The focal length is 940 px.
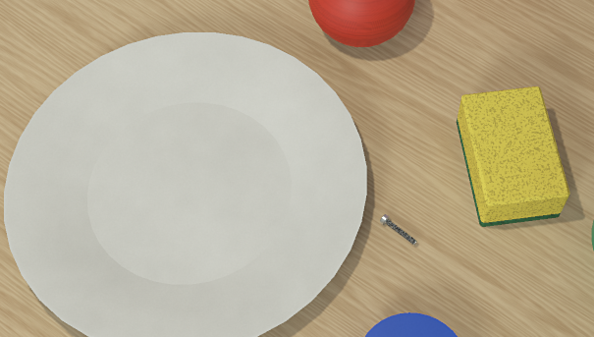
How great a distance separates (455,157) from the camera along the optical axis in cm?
66.8

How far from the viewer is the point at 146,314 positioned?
0.608 meters

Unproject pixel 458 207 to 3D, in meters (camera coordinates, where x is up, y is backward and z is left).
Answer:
(-0.027, -0.649, -0.112)

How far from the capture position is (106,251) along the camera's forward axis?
64.0 cm

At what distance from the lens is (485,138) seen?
2.076 feet

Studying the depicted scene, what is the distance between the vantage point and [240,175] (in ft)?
2.175

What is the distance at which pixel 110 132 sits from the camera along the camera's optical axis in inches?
26.86

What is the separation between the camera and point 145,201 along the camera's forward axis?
2.153 feet

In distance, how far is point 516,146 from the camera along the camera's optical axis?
2.062 feet

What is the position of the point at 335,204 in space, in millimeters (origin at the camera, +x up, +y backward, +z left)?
(-25, -638, -26)

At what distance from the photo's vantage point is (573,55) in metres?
0.705

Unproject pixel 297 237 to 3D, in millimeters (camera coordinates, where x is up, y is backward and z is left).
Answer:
(-47, -634, 0)
